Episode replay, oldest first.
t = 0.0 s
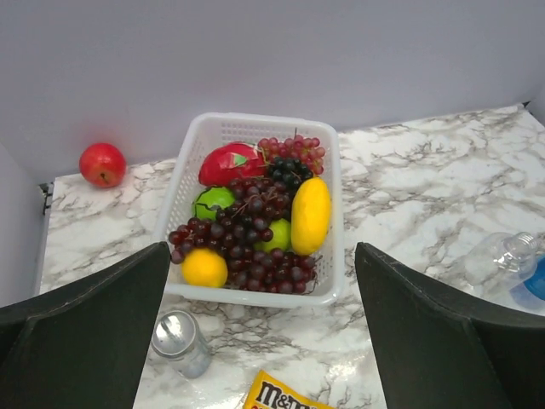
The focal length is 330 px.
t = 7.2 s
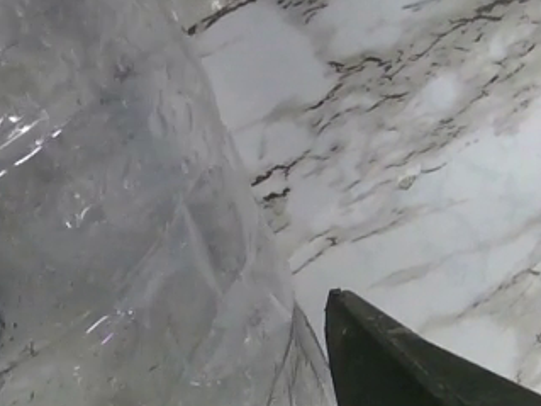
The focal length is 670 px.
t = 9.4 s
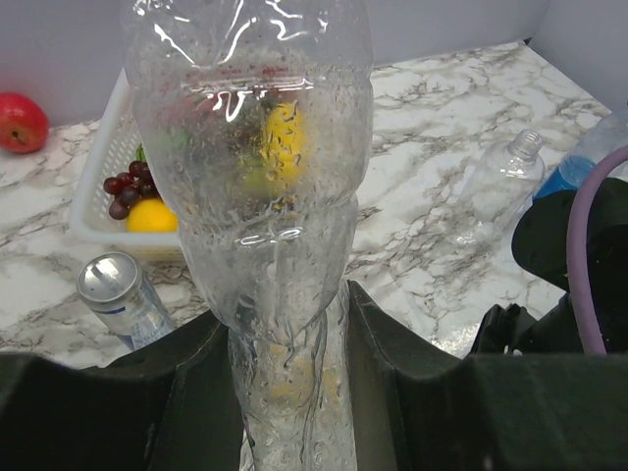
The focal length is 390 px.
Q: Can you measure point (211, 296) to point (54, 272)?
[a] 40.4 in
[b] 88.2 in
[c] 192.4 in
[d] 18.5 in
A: d
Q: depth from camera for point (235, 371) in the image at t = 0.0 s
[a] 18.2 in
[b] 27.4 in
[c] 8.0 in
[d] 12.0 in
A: a
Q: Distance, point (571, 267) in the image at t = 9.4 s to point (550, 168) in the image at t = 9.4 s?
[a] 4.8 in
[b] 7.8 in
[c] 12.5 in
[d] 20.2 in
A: d
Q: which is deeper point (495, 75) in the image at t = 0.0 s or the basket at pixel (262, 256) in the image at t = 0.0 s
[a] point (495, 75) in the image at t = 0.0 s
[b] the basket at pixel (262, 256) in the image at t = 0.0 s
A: a
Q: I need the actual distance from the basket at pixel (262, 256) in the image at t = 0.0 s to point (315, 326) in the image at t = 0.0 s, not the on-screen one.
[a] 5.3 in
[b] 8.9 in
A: a
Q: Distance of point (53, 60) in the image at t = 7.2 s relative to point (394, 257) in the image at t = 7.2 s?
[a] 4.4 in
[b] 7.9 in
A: a
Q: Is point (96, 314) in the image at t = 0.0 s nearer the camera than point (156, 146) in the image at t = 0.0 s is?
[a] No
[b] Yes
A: b
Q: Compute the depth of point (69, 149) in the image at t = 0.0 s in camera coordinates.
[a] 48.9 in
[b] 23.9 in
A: b
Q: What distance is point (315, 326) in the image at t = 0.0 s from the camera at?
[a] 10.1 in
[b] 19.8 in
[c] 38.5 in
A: b
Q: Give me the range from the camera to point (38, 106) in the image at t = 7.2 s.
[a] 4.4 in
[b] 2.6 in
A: a
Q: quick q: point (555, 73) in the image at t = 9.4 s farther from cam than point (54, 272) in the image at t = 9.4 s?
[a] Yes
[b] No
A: a
